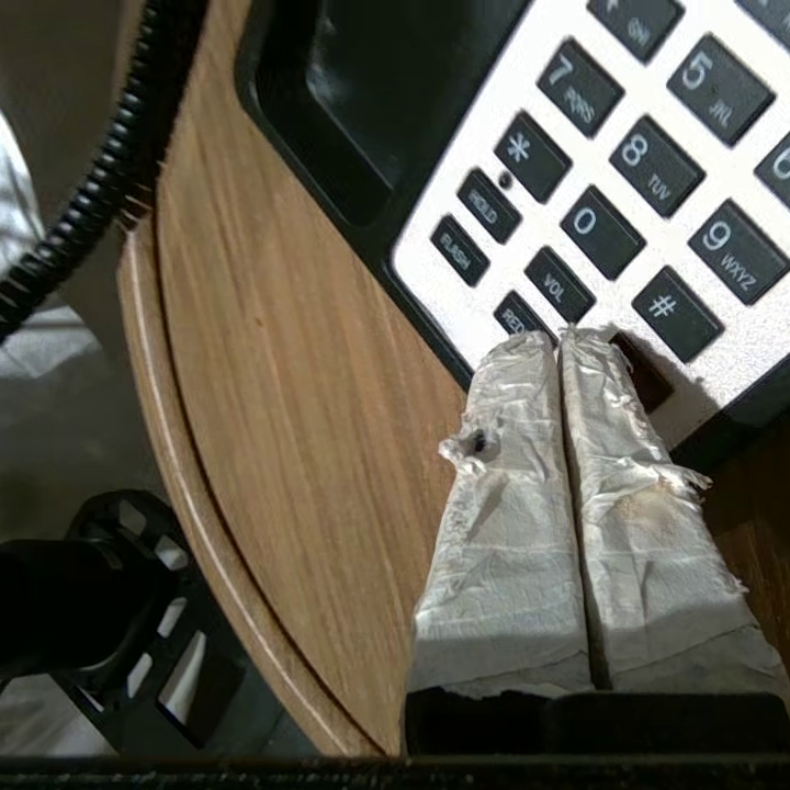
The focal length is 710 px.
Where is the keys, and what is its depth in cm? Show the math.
Position in the image: (666, 166)
Endpoints: (625, 137), (686, 198)
Apparent size = sqrt((686 - 625)^2 + (198 - 137)^2) = 86 px
True size ≈ 1.5 cm
Distance from the camera = focal length * true size / apparent size = 710 * 1.5 / 86 = 12.4 cm
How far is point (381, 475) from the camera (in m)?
0.232
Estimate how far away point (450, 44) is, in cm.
15.5
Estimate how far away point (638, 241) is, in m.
0.122
